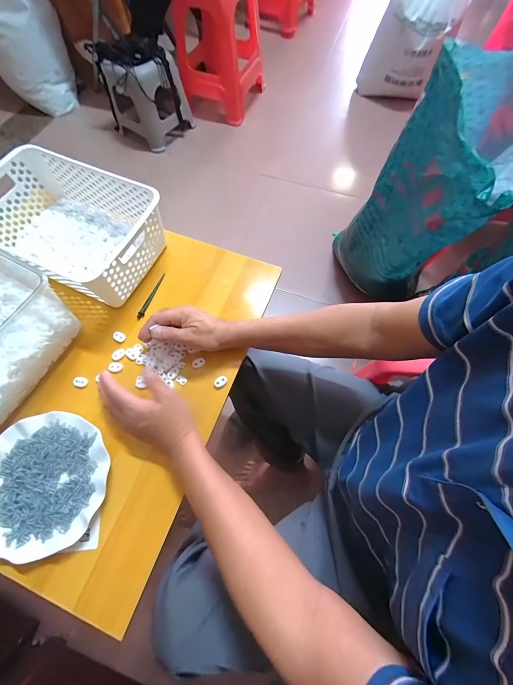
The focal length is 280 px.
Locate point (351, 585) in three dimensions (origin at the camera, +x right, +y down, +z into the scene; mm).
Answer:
(134, 344, 394)

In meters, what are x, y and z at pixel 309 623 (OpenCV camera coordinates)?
(0.048, 0.254, 0.252)

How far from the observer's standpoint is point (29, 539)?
14.57 inches

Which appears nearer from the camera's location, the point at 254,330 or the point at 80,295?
the point at 254,330

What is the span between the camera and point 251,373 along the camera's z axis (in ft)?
1.821

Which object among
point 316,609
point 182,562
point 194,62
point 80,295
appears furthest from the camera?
point 194,62

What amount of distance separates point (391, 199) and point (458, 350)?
0.666 metres

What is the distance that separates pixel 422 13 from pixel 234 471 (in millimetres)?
1978

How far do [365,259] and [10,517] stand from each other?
98.4 centimetres

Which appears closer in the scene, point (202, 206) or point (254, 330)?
point (254, 330)

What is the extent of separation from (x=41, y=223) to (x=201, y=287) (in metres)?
0.344

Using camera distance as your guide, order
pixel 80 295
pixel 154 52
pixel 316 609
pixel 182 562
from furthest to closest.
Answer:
pixel 154 52 > pixel 80 295 > pixel 182 562 > pixel 316 609

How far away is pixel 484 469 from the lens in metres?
0.205

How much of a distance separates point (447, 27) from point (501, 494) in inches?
78.65

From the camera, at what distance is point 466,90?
24.54 inches

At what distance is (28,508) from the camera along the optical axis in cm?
38.3

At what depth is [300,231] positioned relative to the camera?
1524mm

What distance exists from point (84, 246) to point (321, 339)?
0.487 m

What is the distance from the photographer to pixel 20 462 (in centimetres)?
40.4

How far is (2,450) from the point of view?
1.339 ft

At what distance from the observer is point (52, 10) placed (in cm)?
133.2

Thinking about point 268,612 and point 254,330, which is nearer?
point 268,612

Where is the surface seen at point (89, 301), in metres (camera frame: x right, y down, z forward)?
(-0.313, -0.076, 0.522)
